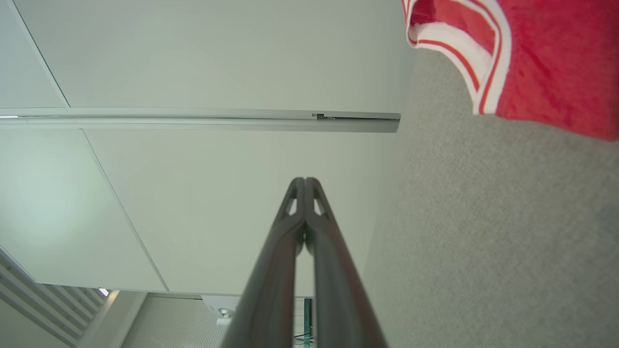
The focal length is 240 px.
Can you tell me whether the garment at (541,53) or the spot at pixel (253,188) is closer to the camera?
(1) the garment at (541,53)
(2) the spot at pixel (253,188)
(1)

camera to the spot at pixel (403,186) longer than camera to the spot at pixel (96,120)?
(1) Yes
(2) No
(2)

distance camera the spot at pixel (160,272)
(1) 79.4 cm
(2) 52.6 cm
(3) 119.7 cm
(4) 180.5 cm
(3)

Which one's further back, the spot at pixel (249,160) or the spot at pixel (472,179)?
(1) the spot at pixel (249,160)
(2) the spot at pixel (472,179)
(1)

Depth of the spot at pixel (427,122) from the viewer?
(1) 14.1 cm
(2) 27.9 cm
(2)

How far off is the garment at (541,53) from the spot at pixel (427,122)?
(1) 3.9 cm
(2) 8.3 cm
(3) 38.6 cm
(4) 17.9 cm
(4)

